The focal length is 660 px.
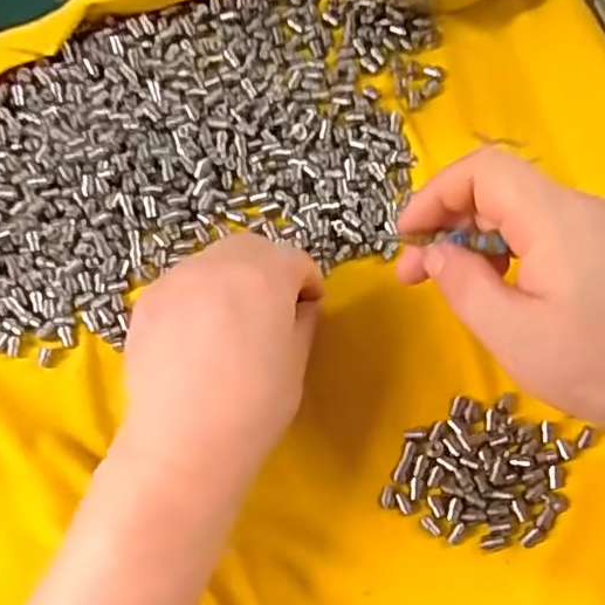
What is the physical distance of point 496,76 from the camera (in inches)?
14.73

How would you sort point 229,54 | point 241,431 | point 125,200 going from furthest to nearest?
point 229,54 > point 125,200 > point 241,431

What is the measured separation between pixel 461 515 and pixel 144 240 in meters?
0.206

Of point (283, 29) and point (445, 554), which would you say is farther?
point (283, 29)

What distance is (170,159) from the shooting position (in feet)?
1.174

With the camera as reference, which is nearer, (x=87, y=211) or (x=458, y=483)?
(x=458, y=483)

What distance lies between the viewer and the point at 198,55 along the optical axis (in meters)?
0.392

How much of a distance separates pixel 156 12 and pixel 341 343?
0.219 m

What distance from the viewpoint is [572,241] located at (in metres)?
0.220

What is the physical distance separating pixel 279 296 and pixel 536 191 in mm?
100

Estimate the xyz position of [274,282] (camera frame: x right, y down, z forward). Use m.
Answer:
(-0.010, -0.006, 0.261)

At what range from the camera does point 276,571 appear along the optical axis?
0.274 m

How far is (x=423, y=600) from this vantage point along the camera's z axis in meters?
0.268

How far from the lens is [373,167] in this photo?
35.2 cm

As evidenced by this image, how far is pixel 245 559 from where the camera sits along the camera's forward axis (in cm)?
27.7

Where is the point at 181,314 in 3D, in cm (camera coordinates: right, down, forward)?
(-4.4, 0.6, 25.1)

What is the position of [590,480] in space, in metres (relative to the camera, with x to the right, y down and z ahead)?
(0.129, 0.080, 0.279)

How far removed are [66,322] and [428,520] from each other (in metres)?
0.198

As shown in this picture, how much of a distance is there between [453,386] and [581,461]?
66mm

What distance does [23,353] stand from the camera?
330 mm

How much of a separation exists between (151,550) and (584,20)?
0.330 m

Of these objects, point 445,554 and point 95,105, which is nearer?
point 445,554

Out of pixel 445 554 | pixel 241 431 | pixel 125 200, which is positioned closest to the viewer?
pixel 241 431
